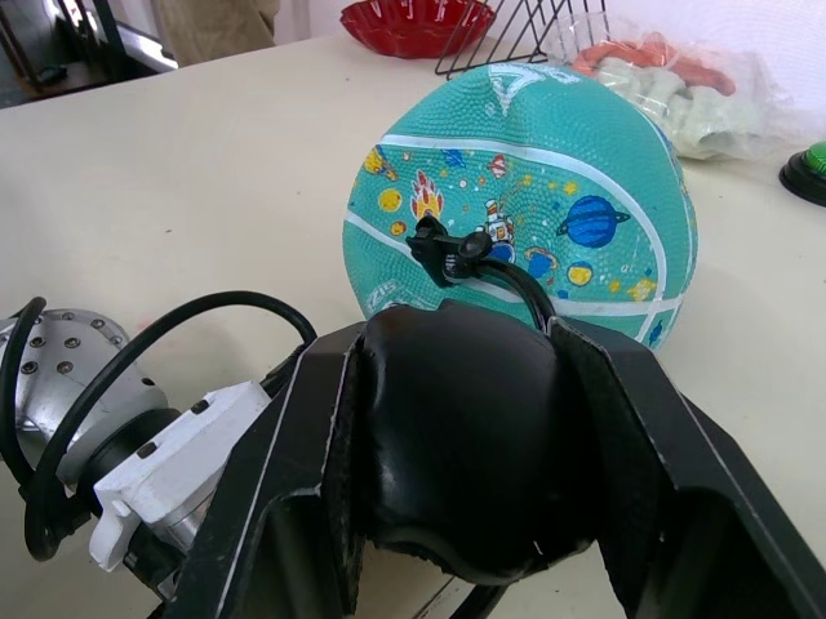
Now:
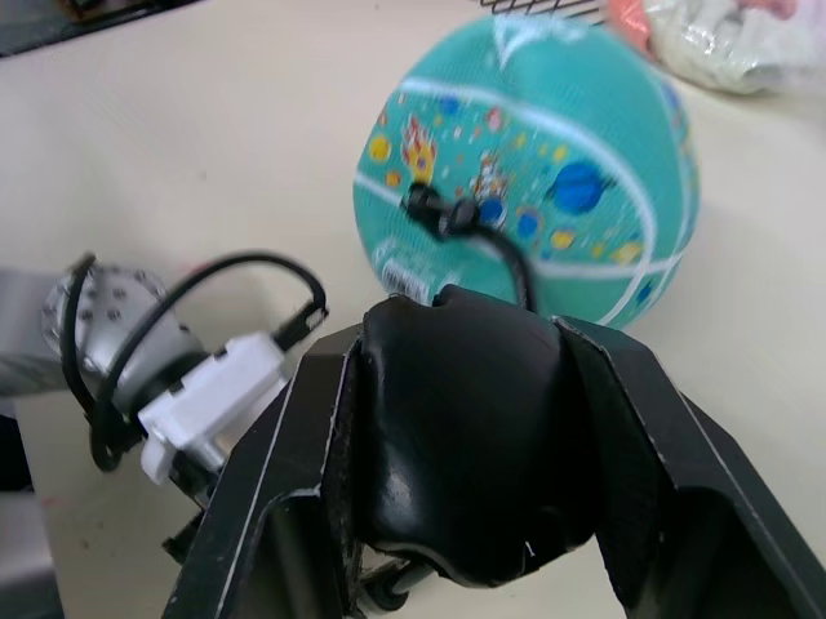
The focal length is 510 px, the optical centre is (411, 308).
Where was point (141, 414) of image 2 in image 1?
[99, 483]
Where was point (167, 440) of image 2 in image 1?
[132, 513]
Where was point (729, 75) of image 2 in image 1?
[687, 141]
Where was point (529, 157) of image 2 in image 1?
[538, 196]
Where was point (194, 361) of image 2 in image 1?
[164, 420]
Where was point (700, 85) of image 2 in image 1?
hidden
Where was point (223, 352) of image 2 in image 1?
[204, 405]
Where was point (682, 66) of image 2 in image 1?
hidden
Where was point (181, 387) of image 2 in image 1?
[153, 448]
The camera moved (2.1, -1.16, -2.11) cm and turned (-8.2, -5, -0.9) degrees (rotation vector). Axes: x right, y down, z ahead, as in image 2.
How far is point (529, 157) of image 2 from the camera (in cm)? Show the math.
Same point in image 1: (538, 196)
Lens distortion: small
Corrected for the turn = (538, 196) rotated by (8.2, 5, 0.9) degrees = (596, 115)
Disparity in x = 596 - 529 = 67 px
Pixels from centre = 596 - 411 = 185 px
Depth = (focal length × move right - pixels from centre × move ahead) / disparity = (510 × 2.1 - 185 × (-2.11)) / 67 = (1071 - (-390.35)) / 67 = 1461.35 / 67 = 21.8 cm
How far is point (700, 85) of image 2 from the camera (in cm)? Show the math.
Same point in image 1: hidden, so can't triangulate
Depth by eye ≈ 49.2 cm
